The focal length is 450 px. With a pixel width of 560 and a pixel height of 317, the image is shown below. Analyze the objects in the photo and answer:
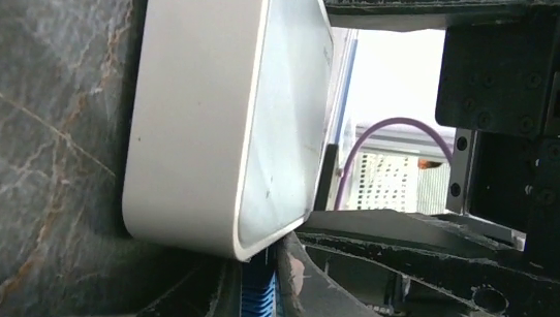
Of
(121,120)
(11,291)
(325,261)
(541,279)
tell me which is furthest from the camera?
(325,261)

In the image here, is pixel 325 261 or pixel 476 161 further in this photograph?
pixel 325 261

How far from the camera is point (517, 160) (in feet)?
0.576

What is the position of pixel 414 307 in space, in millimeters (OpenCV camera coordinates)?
(103, 114, 340)

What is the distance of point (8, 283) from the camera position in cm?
6.0

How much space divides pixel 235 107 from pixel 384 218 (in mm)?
112

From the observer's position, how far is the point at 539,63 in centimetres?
15.4

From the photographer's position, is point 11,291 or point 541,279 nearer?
point 11,291

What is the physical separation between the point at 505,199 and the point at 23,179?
0.174 meters

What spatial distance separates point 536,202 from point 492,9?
65 mm

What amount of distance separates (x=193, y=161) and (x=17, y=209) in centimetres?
2.9

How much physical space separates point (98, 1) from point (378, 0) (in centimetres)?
9.6

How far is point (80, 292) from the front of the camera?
7.6 cm

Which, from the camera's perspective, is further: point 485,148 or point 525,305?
point 485,148

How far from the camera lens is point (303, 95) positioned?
0.123 metres

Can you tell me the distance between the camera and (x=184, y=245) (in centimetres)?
8.3

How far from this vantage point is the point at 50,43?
6.3 cm

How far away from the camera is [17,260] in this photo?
0.202 ft

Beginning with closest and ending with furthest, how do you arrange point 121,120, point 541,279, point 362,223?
point 121,120 → point 541,279 → point 362,223

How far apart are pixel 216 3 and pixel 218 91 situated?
0.60 inches

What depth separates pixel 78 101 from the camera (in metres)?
0.070

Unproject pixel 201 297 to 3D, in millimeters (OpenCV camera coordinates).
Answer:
(-15, 27, 84)

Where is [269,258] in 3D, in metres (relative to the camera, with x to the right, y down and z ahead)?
(-0.003, 0.030, 0.131)
